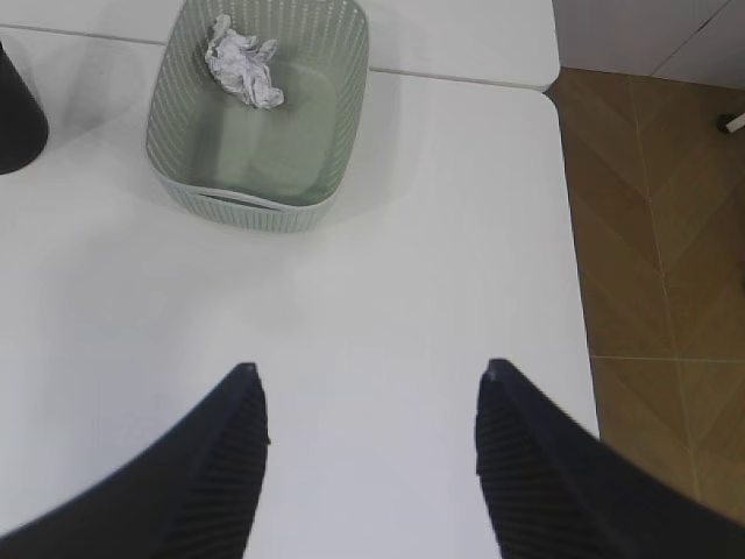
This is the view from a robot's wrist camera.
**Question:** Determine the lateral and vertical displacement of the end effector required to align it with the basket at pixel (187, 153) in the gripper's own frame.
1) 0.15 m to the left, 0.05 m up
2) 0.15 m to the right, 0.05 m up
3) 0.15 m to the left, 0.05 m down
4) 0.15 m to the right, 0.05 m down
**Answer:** 3

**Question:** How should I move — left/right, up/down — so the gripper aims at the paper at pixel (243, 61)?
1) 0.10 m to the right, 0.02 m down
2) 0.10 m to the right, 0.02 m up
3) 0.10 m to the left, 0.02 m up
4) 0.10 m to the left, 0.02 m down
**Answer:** 3

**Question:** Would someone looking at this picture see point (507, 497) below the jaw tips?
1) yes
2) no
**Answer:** 1

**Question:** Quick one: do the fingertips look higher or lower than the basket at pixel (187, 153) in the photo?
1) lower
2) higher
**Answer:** 1

